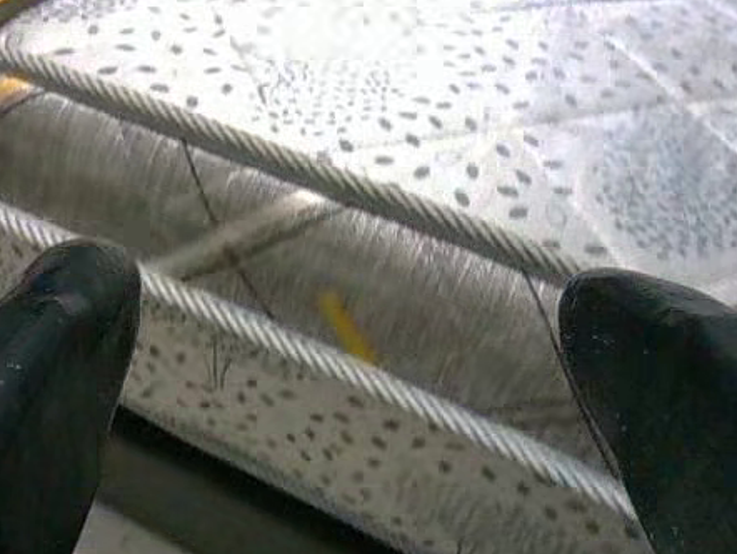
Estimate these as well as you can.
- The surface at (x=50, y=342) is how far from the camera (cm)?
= 6.8
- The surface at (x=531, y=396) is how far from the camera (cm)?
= 25.5
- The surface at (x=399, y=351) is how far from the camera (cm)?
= 26.7
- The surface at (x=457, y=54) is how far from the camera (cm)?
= 33.6
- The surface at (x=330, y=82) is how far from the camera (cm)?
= 30.4
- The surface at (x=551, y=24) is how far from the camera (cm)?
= 37.0
